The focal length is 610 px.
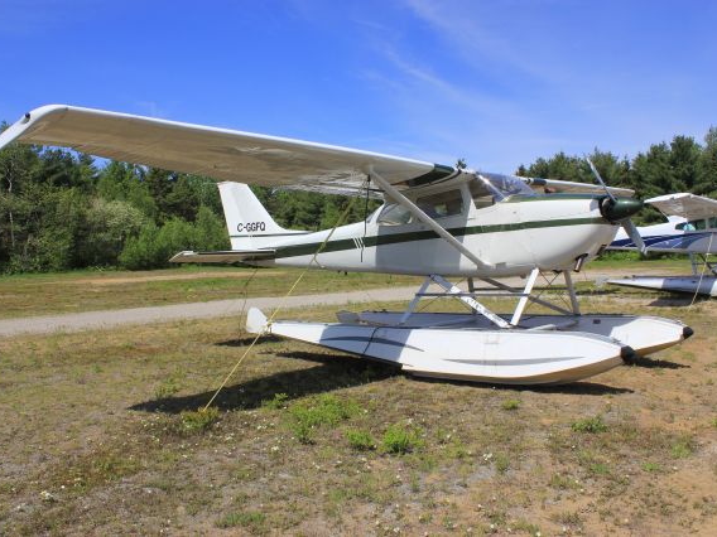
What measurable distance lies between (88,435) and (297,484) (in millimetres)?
2444

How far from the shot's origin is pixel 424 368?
25.5 feet

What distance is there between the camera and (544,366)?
6.84m

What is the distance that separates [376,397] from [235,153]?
3280 mm

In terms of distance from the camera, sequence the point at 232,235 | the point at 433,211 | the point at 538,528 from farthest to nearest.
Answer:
the point at 232,235 → the point at 433,211 → the point at 538,528

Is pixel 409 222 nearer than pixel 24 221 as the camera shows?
Yes

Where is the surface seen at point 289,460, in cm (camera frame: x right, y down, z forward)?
(-55, 155, 494)

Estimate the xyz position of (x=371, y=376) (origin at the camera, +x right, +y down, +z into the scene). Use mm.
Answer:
(180, 1456, 8248)

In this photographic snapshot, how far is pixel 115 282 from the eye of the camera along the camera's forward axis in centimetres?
3116

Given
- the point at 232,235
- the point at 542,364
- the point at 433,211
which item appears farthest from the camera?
the point at 232,235

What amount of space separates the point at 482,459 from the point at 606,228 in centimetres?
397

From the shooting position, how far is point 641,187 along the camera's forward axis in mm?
49837

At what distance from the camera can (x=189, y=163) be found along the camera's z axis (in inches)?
294

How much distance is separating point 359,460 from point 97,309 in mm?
15142

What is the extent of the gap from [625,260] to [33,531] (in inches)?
1719

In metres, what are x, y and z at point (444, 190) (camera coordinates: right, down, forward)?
(1.23, -1.11, 8.70)

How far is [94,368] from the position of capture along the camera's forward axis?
28.7 feet

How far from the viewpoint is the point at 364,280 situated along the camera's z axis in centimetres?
2820

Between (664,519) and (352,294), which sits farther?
(352,294)

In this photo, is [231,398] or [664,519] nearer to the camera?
[664,519]

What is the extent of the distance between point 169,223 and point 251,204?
3912cm

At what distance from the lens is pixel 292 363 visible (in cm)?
904

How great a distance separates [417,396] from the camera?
694cm
